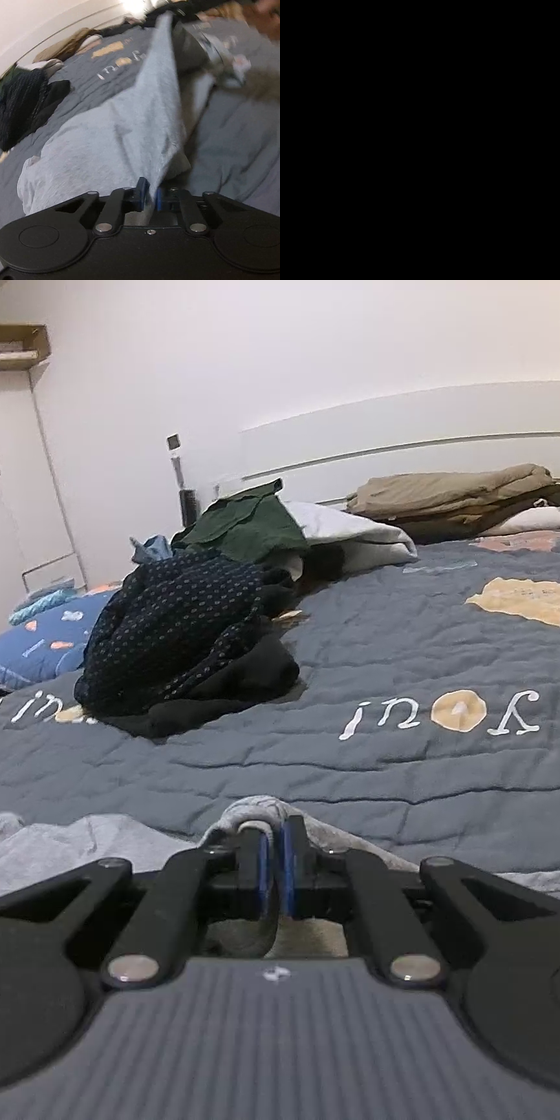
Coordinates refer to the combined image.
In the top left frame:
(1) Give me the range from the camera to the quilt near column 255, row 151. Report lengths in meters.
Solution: 0.160 meters
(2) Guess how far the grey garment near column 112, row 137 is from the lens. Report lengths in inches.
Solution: 9.9 inches
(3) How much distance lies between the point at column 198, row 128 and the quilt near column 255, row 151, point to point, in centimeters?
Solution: 8.6 centimeters
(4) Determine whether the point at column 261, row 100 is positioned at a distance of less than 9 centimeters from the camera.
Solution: No
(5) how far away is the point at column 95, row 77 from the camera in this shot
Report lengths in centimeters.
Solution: 50.7 centimeters
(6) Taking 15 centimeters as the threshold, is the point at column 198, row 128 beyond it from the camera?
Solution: Yes
